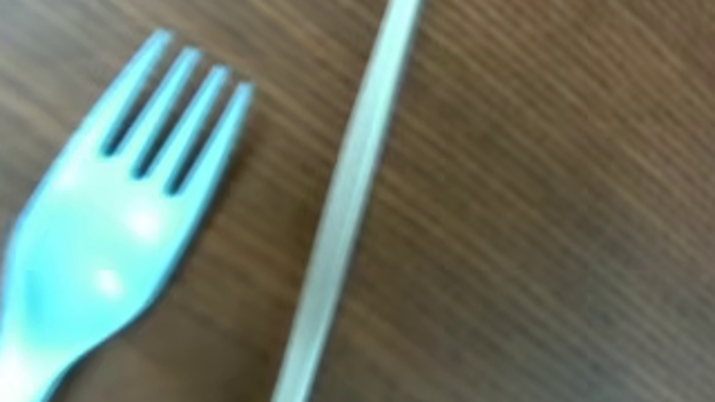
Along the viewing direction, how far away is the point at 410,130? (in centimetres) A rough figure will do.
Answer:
roughly 13 cm
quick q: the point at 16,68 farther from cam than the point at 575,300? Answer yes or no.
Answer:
no
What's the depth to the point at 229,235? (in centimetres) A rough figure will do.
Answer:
roughly 13 cm
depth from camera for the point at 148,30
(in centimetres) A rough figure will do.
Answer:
roughly 12 cm
